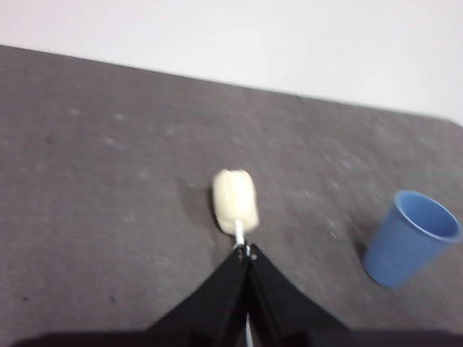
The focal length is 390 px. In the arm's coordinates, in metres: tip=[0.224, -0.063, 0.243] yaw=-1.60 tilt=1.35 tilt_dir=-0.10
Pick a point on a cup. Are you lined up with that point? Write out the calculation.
Cup: at (413, 239)
Spot straight below the gripper: below the picture
Error right in the picture ≈ 0.228 m
Error up in the picture ≈ 0.218 m
Picture right, in the arm's axes = (cos(yaw), sin(yaw)) = (cos(-1.60), sin(-1.60)) = (-0.029, -1.000)
Picture up, in the arm's axes = (-sin(yaw), cos(yaw)) = (1.000, -0.029)
Move = error right * picture right + error up * picture up = 0.228 * (-0.029, -1.000) + 0.218 * (1.000, -0.029) = (0.211, -0.234) m
Target = tip + move = (0.224, -0.063) + (0.211, -0.234) = (0.435, -0.297) m
Length of the move = sqrt(0.211^2 + (-0.234)^2) = 0.315 m
Lined up (within 0.02 m)? 0.315 >= 0.02, so no
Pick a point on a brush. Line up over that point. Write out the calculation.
Brush: at (236, 200)
Spot straight below the gripper: below the picture
Error right in the picture ≈ 0.041 m
Error up in the picture ≈ 0.272 m
Picture right, in the arm's axes = (cos(yaw), sin(yaw)) = (cos(-1.60), sin(-1.60)) = (-0.029, -1.000)
Picture up, in the arm's axes = (-sin(yaw), cos(yaw)) = (1.000, -0.029)
Move = error right * picture right + error up * picture up = 0.041 * (-0.029, -1.000) + 0.272 * (1.000, -0.029) = (0.271, -0.049) m
Target = tip + move = (0.224, -0.063) + (0.271, -0.049) = (0.495, -0.112) m
Length of the move = sqrt(0.271^2 + (-0.049)^2) = 0.275 m
Lined up before moving (within 0.02 m)? 0.275 >= 0.02, so no
